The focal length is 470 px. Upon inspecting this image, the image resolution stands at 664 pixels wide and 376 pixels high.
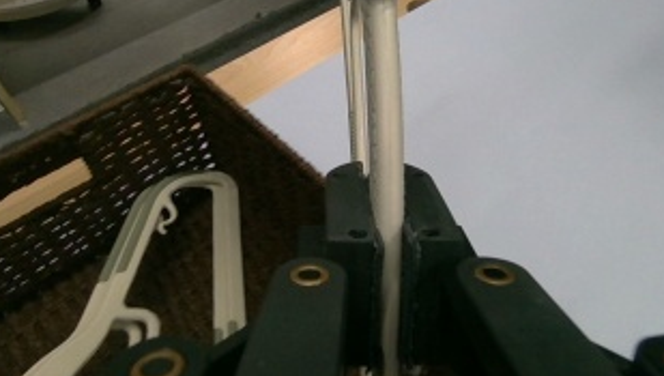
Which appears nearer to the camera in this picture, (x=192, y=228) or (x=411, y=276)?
(x=411, y=276)

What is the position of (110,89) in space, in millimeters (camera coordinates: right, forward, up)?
(-685, 1418, 306)

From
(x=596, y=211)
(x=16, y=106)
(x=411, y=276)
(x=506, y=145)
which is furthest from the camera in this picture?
(x=16, y=106)

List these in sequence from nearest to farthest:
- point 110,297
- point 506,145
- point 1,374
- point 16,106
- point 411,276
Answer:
1. point 411,276
2. point 110,297
3. point 1,374
4. point 506,145
5. point 16,106

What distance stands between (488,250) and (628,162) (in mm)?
167

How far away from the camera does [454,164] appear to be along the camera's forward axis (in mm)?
417

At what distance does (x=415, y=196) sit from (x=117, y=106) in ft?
0.878

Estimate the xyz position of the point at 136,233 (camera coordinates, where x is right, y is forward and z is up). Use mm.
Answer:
(-135, 321, -31)

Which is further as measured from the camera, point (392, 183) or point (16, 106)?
point (16, 106)

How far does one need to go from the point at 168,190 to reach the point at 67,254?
87 mm

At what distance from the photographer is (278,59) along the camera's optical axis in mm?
549

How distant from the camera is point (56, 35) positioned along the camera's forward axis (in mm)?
1598

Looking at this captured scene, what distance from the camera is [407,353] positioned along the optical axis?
3.36 inches

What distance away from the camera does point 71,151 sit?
300mm

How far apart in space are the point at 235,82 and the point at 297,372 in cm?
50.0

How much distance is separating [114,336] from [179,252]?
0.238 feet

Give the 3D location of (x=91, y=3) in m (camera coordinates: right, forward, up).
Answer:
(-0.896, 1.692, 0.689)

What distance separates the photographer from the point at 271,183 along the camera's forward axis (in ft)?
1.023

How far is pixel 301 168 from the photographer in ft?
0.856

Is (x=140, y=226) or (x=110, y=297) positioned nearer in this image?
(x=110, y=297)

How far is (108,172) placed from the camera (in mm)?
329

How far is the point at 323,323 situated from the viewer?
6.3 cm

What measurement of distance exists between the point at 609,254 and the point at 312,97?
0.297 metres
